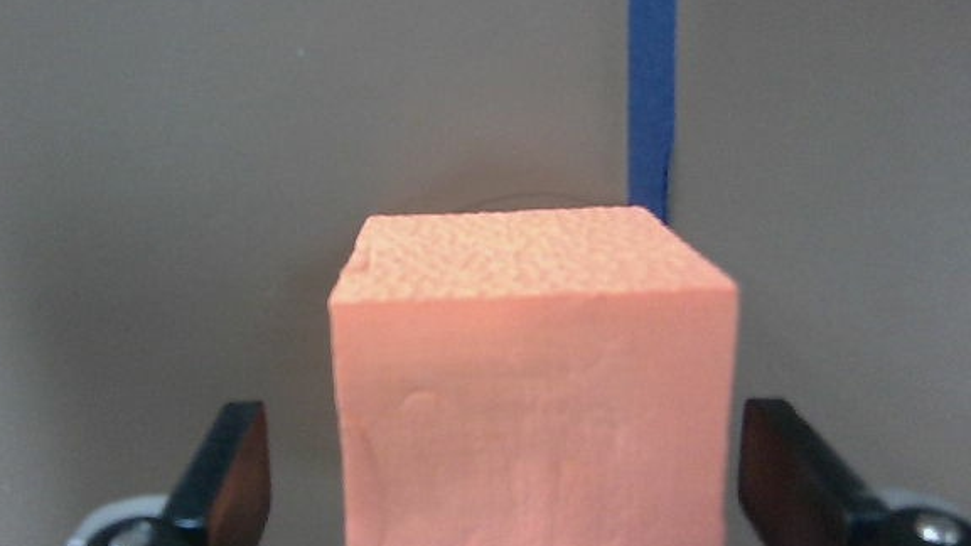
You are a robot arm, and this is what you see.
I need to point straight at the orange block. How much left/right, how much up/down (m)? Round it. 0.00 m to the right and 0.02 m up.
